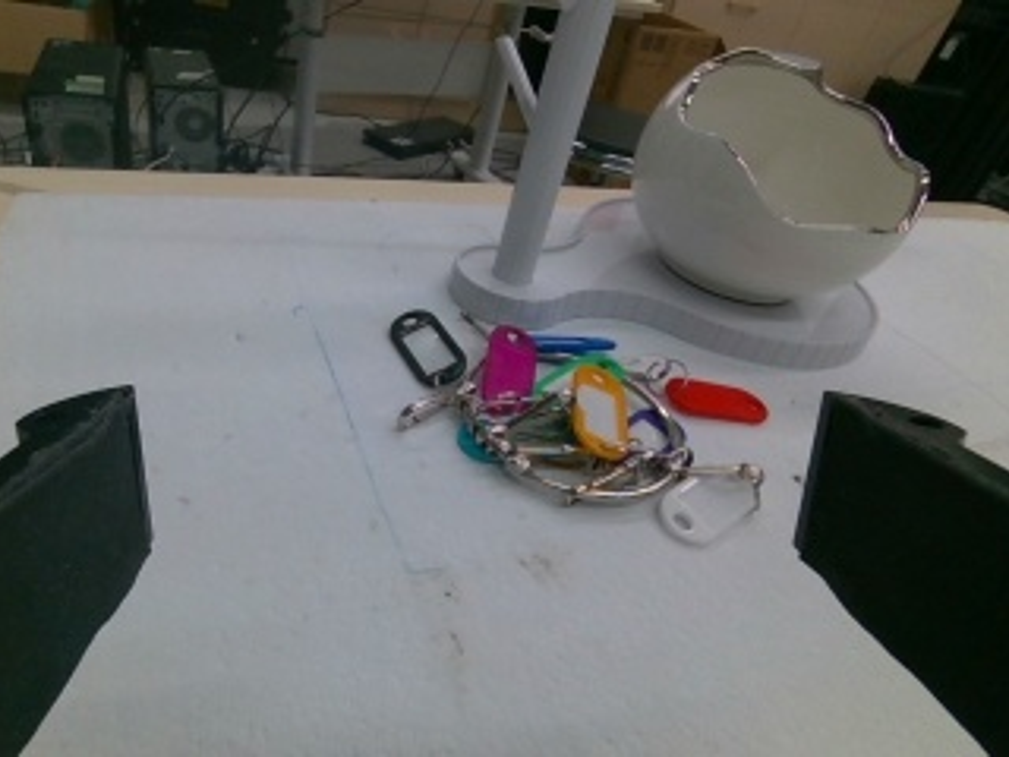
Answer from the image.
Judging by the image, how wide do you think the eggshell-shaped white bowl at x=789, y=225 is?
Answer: I'd put it at 125 mm.
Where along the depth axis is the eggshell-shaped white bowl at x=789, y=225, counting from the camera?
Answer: Approximately 303 mm.
